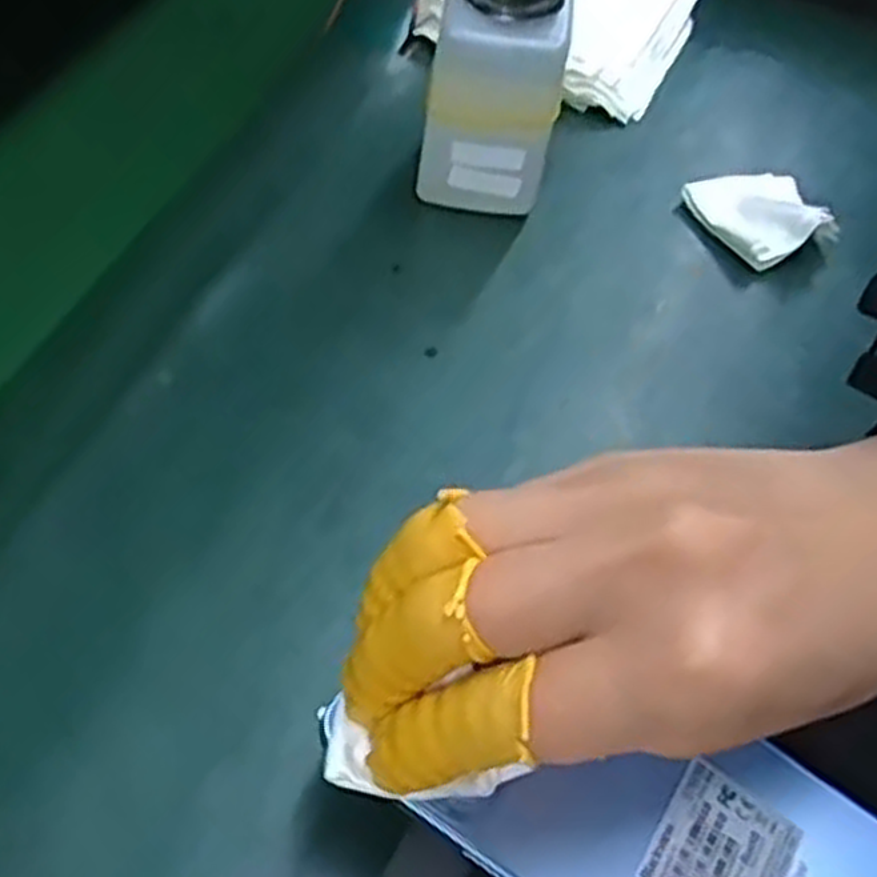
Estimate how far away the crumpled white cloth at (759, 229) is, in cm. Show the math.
Edge pixels: (691, 217), (835, 218)
Actual span ≈ 6.3 cm
Span in pixels = √((835 − 691)² + (218 − 217)²) = 144 px
Focal length ≈ 1000 px
Depth = focal length × actual span / span in pixels = 1000 × 6.3 / 144 = 43.8 cm
